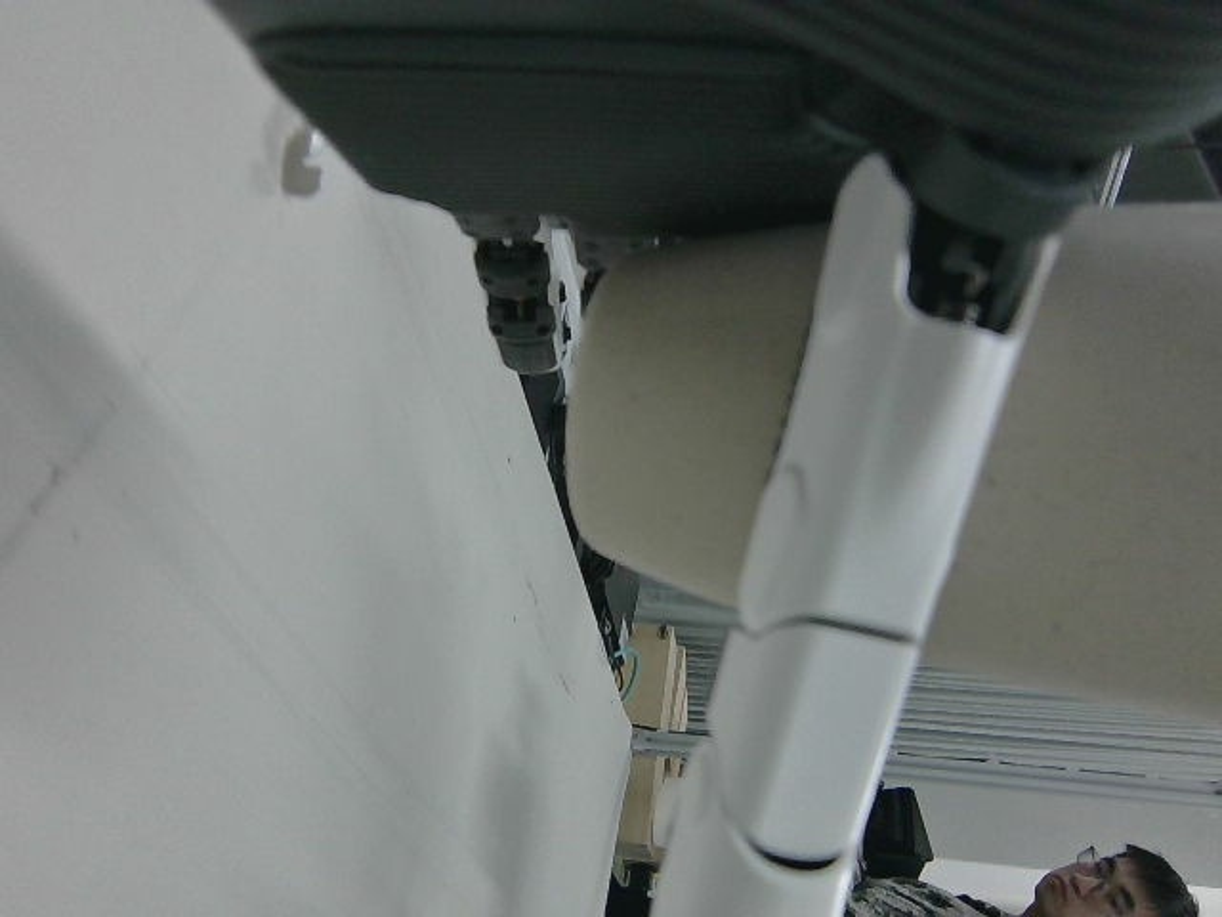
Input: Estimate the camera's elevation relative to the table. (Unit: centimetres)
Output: 26.6
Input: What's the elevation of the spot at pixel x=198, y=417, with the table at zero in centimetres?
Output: 0.0
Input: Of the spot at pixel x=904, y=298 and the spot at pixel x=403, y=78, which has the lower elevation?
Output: spot at pixel x=403, y=78
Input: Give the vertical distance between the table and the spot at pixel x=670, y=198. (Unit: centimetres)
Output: 25.1
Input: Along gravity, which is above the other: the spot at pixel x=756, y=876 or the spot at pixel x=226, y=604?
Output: spot at pixel x=756, y=876
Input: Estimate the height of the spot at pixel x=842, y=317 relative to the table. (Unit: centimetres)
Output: 26.9
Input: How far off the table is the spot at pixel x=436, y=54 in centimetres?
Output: 23.4
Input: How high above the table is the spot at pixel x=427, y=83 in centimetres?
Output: 23.2
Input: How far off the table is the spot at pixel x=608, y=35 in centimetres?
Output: 24.9
